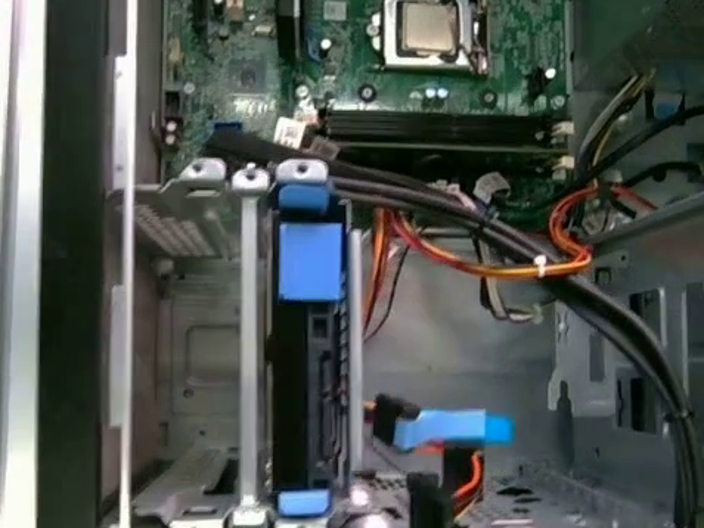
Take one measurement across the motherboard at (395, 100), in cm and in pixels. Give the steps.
Real size: about 24.2 cm
Opposite edges: (164, 100), (567, 100)
Apparent size = 567 - 164 = 403 px
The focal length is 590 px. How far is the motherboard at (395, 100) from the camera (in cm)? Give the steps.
Distance = focal length * real size / apparent size = 590 * 24.2 / 403 = 35.4 cm
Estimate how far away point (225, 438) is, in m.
0.347
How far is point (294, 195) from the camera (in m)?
0.197
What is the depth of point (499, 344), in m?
0.365
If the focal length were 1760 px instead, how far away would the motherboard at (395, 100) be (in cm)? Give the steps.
Distance = focal length * real size / apparent size = 1760 * 24.2 / 403 = 105.7 cm
